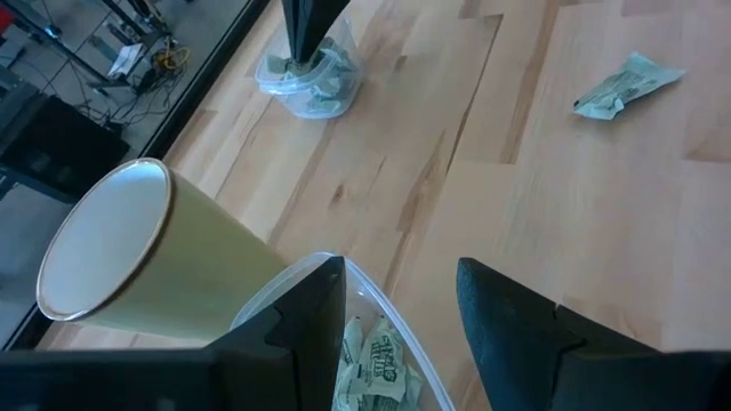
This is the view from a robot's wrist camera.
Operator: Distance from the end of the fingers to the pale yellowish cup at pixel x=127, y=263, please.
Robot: 154 mm
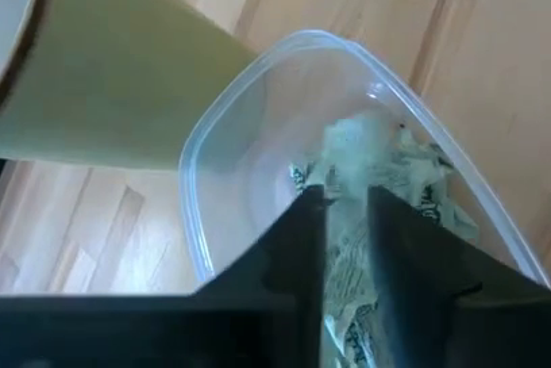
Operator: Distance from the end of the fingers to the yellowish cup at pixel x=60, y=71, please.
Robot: 99 mm
